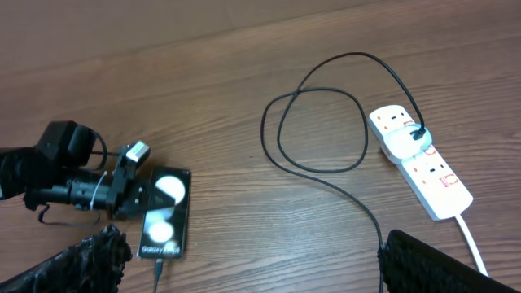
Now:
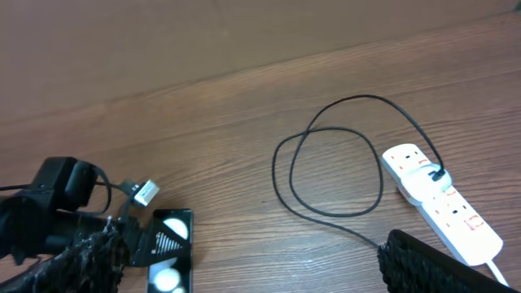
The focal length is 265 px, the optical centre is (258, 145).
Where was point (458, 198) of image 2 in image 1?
[437, 157]
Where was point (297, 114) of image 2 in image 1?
[290, 74]
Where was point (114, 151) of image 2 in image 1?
[110, 106]
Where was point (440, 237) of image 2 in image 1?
[416, 193]
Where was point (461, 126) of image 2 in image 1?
[451, 90]
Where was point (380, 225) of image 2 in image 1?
[361, 181]
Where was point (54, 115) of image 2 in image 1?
[51, 70]
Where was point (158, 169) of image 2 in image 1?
[151, 124]
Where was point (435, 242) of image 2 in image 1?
[410, 198]
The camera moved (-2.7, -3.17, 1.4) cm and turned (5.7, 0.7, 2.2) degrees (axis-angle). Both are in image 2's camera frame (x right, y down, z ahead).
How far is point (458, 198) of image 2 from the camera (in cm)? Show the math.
In image 1: (437, 157)
Lens distortion: small
Without the rotation = (437, 157) rotated by (-5.7, -0.7, -2.2) degrees = (435, 177)
Parallax in x = 435 - 458 = -23 px
Pixels from centre = 435 - 258 = 177 px
Depth = (focal length * move right - pixels from centre * move ahead) / parallax = (265 * (-2.7) - 177 * 1.4) / (-23) = (-715.5 - 247.8) / (-23) = -963.3 / (-23) = 41.9 cm
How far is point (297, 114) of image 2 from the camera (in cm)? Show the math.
In image 1: (290, 74)
Lens distortion: small
Without the rotation = (290, 74) rotated by (-5.7, -0.7, -2.2) degrees = (284, 101)
Parallax in x = 284 - 297 = -13 px
Pixels from centre = 284 - 258 = 26 px
Depth = (focal length * move right - pixels from centre * move ahead) / parallax = (265 * (-2.7) - 26 * 1.4) / (-13) = (-715.5 - 36.4) / (-13) = -751.9 / (-13) = 57.8 cm
